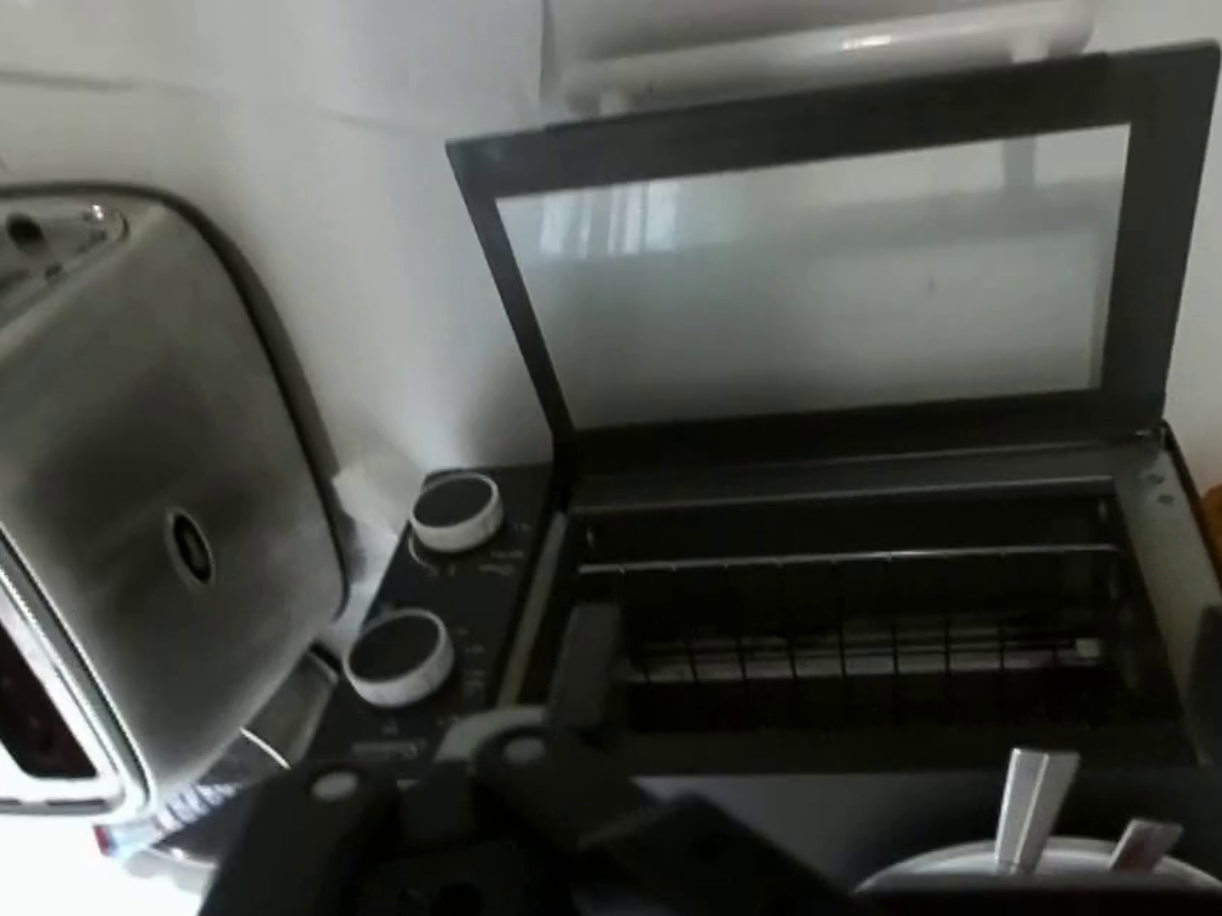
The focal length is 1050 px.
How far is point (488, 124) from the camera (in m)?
0.452
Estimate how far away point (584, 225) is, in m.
0.461
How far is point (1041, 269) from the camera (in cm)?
45.5
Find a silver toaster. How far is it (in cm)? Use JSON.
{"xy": [65, 558], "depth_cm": 40.3}
